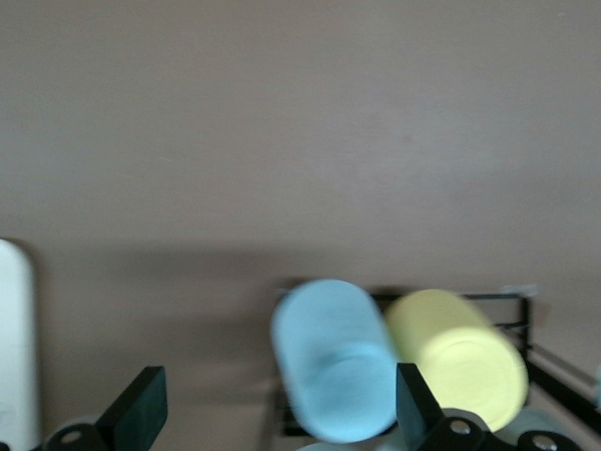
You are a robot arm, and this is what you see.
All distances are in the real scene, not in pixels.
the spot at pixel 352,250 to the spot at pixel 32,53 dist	33.7 cm.
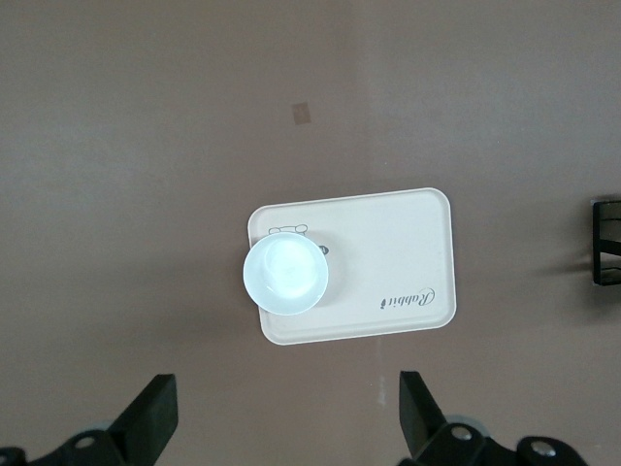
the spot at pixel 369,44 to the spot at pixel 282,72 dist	13.1 cm.
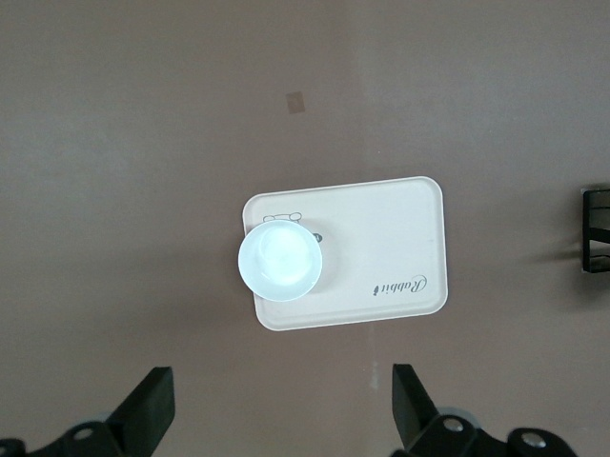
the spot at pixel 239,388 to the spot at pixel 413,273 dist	34.3 cm.
